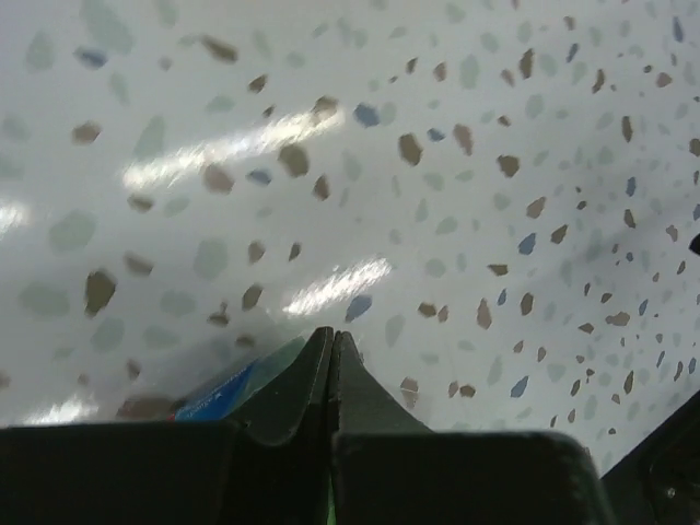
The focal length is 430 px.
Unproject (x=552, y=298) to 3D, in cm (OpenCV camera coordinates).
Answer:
(14.3, 2.3, 31.1)

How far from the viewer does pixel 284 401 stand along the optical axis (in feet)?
0.273

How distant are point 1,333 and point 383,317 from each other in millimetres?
179

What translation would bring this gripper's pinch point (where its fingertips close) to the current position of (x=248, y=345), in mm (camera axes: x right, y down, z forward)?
(-47, 16, 70)

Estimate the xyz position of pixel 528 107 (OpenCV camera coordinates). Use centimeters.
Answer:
(11.6, -10.7, 28.5)

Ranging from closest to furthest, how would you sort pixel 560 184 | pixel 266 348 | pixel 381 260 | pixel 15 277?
1. pixel 15 277
2. pixel 266 348
3. pixel 381 260
4. pixel 560 184

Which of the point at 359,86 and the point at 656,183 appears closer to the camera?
the point at 359,86

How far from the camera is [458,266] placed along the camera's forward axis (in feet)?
0.889

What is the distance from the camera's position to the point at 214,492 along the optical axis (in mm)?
32

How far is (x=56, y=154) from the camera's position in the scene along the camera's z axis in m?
0.176

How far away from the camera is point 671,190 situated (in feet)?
1.190

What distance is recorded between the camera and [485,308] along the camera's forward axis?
0.931 ft

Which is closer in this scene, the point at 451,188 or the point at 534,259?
the point at 451,188

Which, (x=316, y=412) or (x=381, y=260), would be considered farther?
(x=381, y=260)

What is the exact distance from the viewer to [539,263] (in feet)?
0.991

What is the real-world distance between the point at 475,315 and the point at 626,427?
20.6cm

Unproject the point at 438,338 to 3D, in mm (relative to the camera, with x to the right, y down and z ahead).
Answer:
(51, 46, 269)

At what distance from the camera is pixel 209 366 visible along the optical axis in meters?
0.210

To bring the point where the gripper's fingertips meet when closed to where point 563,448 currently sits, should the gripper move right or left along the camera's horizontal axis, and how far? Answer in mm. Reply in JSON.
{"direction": "right", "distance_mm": 24}

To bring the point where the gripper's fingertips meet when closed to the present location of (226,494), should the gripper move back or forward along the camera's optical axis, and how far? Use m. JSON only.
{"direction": "back", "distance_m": 0.113}

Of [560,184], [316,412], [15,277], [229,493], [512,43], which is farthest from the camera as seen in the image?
[560,184]

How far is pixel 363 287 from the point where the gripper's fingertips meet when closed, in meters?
0.097

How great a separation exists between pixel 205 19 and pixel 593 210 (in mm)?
289

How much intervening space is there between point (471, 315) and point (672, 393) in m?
0.258

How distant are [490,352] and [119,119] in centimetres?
25.3

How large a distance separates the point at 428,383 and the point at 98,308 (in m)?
0.187

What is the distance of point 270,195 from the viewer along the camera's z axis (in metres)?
0.216
